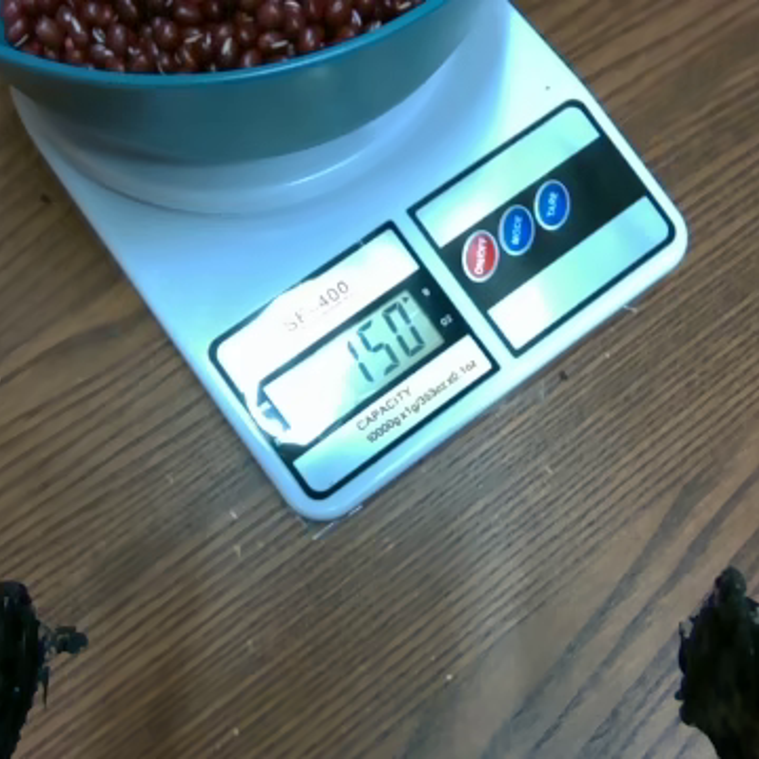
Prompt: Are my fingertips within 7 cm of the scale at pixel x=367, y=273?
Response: No.

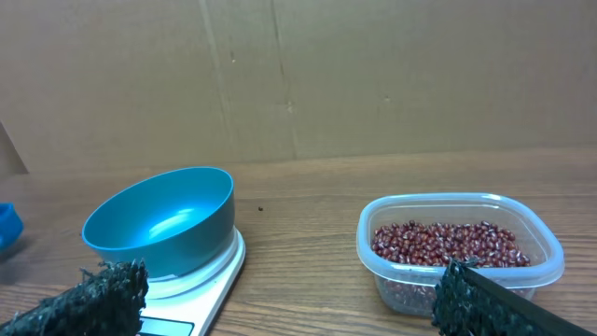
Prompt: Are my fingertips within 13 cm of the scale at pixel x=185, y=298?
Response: No.

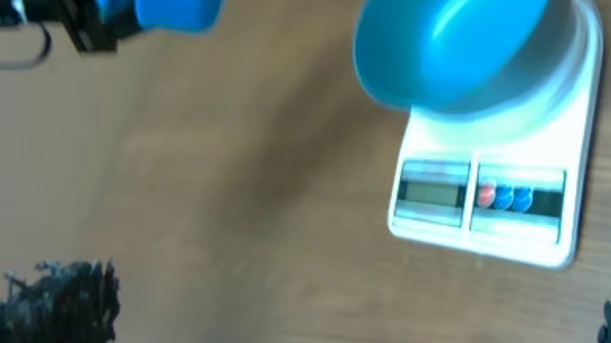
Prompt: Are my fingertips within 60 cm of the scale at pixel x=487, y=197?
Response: Yes.

